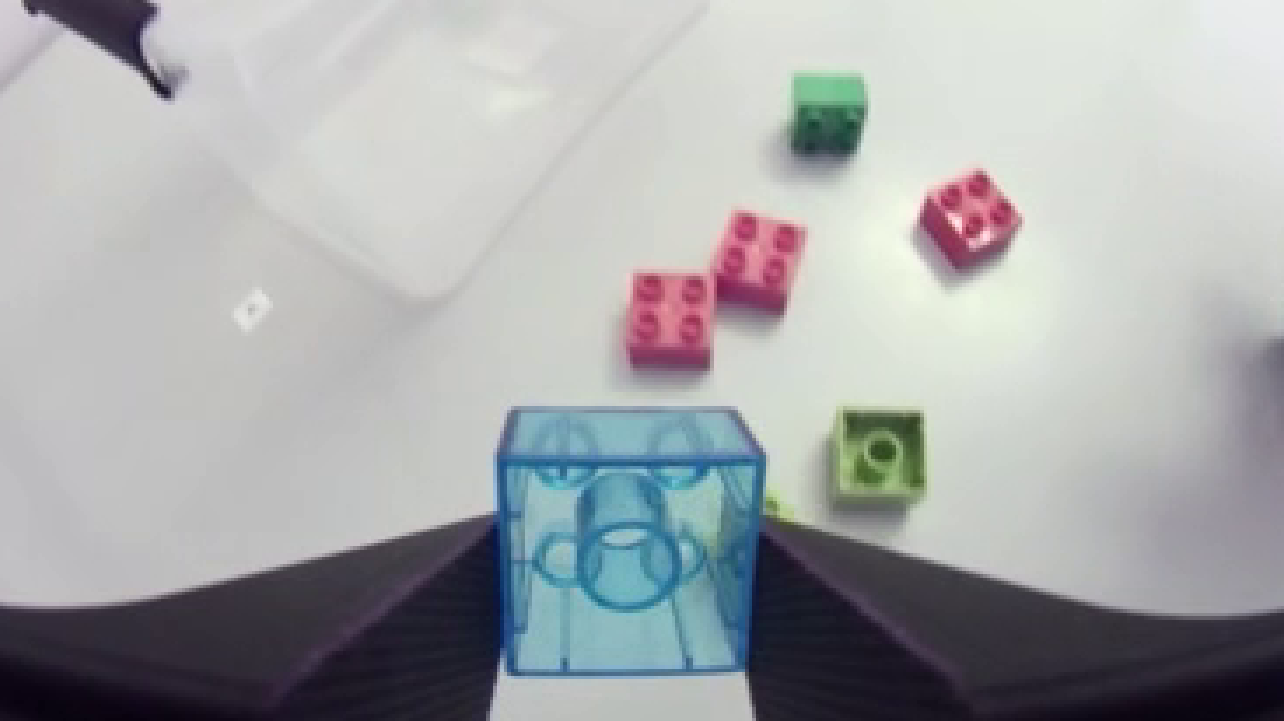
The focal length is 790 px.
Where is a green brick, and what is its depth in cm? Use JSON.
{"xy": [876, 432], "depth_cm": 27.4}
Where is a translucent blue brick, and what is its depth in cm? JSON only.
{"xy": [628, 481], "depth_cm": 9.7}
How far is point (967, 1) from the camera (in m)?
0.388
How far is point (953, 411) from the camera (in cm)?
28.5
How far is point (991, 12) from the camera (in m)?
0.383
